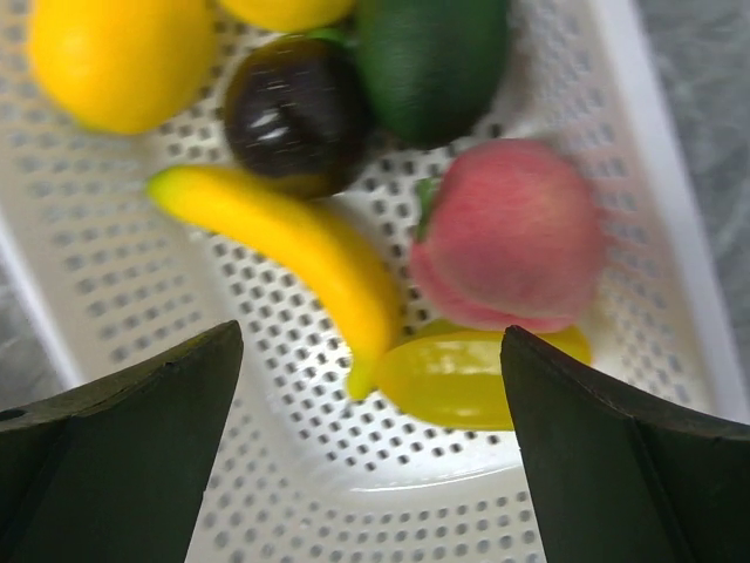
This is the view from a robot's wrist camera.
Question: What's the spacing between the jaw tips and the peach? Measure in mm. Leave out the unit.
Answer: 58

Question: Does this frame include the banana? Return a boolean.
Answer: True

